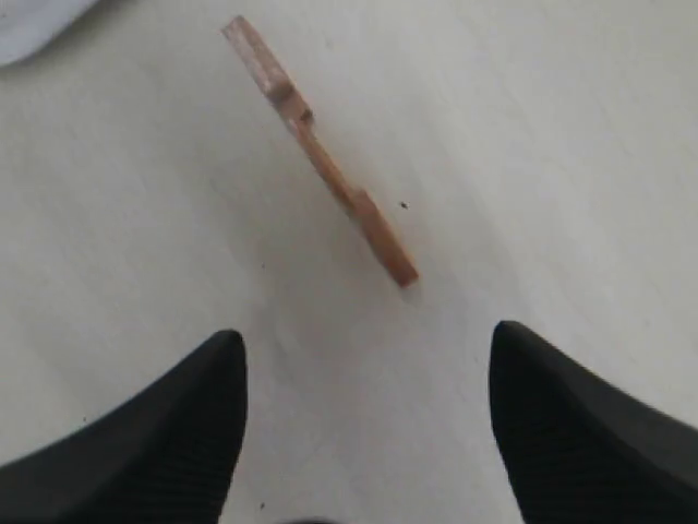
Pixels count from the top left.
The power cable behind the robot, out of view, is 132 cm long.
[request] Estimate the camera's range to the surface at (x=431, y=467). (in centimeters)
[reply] 17 cm.
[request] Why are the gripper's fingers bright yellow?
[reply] They aren't yellow; the gripper's fingers are black.
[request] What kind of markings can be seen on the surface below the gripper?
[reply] It has small dark specks scattered across it.
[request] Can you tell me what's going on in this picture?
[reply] Two dark gripper fingers are above a pale, speckled surface with a narrow, notched brown stick lying on it, and part of a white object shows in the top left corner.
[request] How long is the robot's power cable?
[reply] The power cable is 132 cm long.
